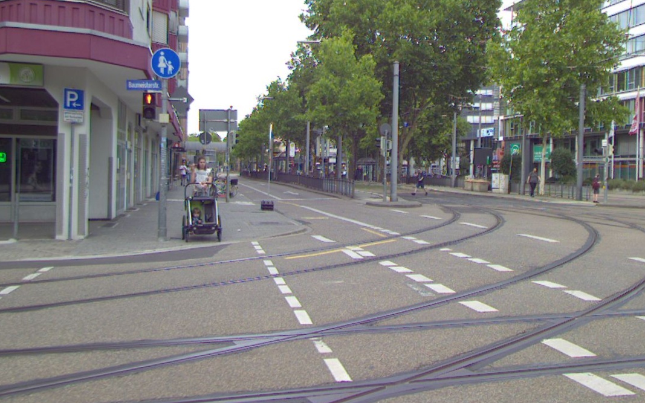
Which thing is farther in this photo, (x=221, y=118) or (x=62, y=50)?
(x=221, y=118)

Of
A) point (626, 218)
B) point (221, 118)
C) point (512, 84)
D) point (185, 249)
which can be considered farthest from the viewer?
point (512, 84)

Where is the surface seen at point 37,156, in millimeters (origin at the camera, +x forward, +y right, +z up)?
(15485, -7455, 1149)

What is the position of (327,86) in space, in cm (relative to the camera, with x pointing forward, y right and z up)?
(3431, 26, 646)

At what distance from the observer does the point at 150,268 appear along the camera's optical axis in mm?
8646

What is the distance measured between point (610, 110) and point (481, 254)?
32.1m

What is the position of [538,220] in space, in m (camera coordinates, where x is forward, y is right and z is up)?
(17.69, 6.40, -0.53)

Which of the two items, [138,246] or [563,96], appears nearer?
[138,246]

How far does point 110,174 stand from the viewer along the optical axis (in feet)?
54.4

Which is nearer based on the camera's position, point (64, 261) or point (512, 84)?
point (64, 261)

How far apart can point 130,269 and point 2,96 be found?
1017 cm

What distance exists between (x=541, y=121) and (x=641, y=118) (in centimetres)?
3248

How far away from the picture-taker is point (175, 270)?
28.1 feet

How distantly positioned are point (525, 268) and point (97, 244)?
7.64m

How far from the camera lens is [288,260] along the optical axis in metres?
9.51

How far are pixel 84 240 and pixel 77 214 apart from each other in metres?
0.83

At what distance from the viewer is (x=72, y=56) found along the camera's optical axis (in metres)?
11.3

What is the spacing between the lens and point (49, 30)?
10.7 m

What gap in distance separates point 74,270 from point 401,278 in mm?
4596

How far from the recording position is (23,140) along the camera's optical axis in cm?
1536

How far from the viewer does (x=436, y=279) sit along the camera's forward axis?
26.8 ft

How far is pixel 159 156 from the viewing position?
130 feet

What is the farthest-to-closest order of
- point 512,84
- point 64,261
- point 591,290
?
point 512,84, point 64,261, point 591,290
